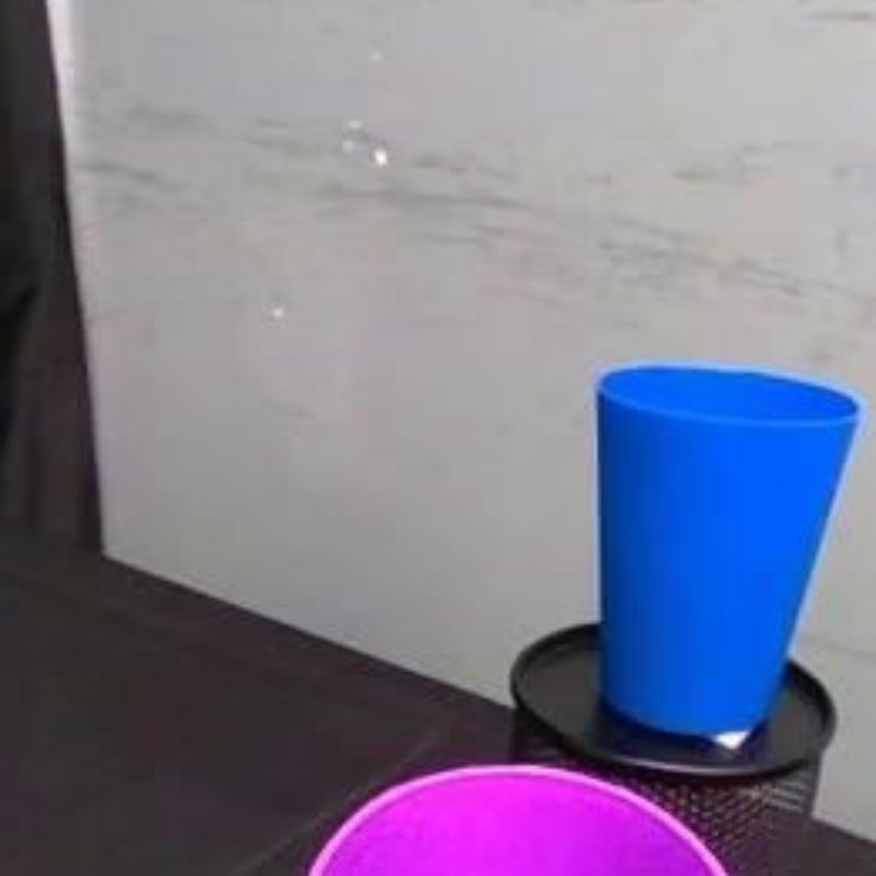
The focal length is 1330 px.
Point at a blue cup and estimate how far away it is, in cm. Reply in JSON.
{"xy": [726, 461], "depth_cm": 29.5}
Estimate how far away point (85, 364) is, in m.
1.06
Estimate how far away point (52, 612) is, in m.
0.60
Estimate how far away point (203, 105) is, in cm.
92.3
